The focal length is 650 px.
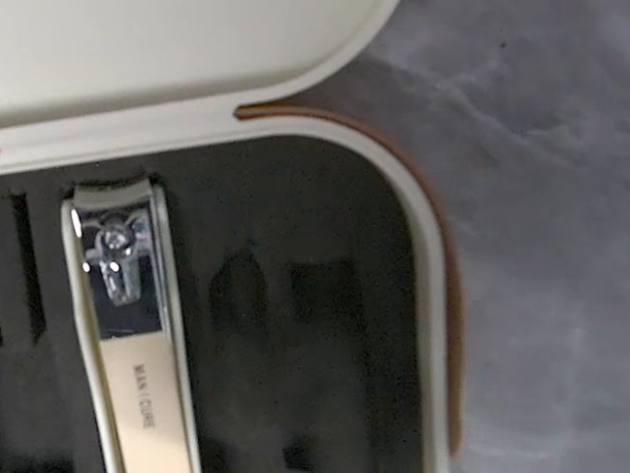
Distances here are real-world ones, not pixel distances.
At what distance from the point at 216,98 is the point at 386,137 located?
0.03 metres

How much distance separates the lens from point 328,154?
0.404 feet

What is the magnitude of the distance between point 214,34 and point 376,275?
0.167ft

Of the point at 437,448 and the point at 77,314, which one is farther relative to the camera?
the point at 437,448

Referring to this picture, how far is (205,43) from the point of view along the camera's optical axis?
121 millimetres

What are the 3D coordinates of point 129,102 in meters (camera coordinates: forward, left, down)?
(0.119, 0.034, -0.024)

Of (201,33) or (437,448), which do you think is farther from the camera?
(437,448)

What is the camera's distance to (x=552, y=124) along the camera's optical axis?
0.470ft

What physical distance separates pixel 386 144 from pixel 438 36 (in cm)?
2.0

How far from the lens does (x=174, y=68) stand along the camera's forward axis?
120mm

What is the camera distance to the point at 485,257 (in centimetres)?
14.7

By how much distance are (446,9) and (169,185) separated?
0.190 feet

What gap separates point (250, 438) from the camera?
5.29 inches

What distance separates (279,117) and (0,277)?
0.190ft

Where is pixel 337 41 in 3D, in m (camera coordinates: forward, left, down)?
(0.129, -0.003, -0.033)

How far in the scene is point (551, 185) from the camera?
0.480ft

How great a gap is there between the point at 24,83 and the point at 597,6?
0.10 meters

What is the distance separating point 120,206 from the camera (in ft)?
0.38

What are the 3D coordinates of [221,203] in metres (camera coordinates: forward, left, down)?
(0.121, 0.017, -0.006)

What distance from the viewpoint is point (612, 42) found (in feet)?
0.47
